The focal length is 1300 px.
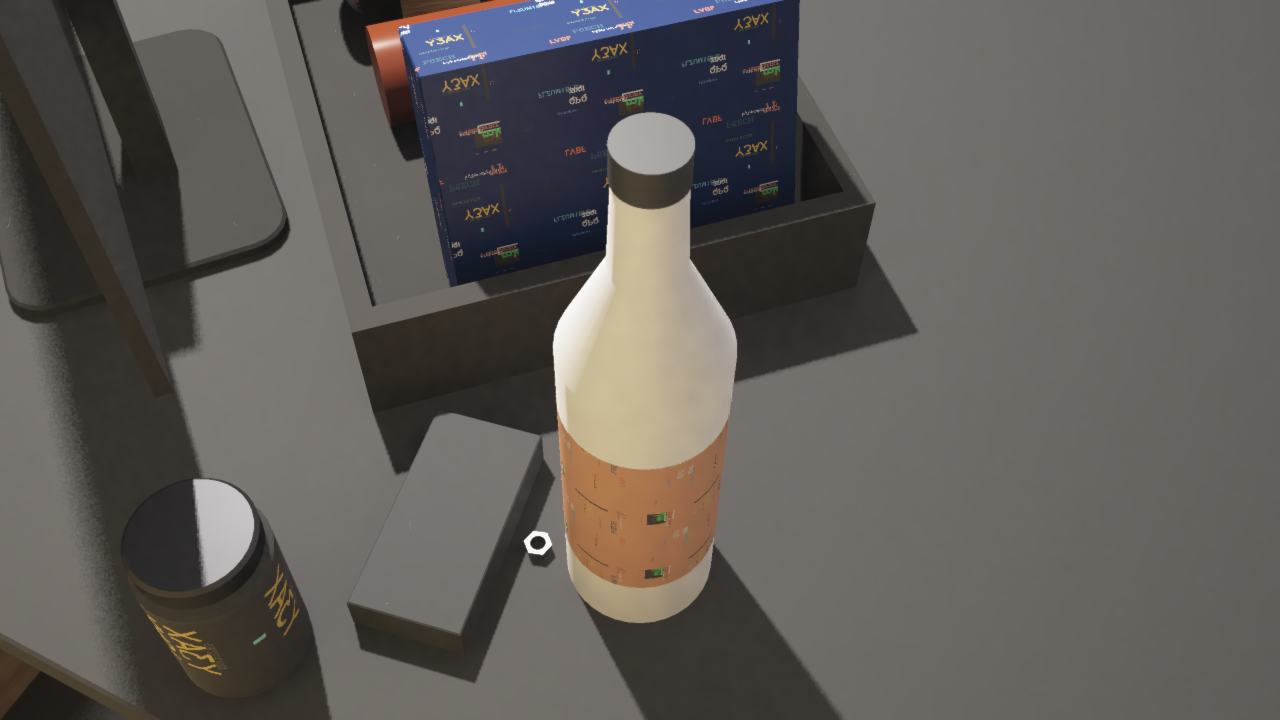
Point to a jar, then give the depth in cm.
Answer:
(216, 586), 55.1 cm

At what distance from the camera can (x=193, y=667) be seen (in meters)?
0.61

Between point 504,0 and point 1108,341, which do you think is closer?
point 1108,341

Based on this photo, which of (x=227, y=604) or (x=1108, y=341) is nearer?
(x=227, y=604)

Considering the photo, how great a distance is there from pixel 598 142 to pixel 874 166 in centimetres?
24.0

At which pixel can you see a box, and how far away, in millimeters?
(561, 99), 673 millimeters

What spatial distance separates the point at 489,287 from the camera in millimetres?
696

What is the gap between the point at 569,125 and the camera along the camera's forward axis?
68.4 centimetres

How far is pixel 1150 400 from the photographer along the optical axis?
75.0 cm

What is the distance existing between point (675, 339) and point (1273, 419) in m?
0.43

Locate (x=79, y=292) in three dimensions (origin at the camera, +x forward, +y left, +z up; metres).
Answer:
(0.773, 0.334, 0.040)

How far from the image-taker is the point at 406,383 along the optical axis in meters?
0.73

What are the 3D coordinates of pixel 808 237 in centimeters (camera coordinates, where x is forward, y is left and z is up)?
(74.2, -9.6, 7.0)

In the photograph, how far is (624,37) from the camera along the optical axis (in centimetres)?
66.2

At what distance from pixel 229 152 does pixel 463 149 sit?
246mm

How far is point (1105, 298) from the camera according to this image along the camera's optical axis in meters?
0.80

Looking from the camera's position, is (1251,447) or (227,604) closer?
(227,604)

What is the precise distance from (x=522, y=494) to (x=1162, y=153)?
496mm

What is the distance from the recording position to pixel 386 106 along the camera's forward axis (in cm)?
84.6
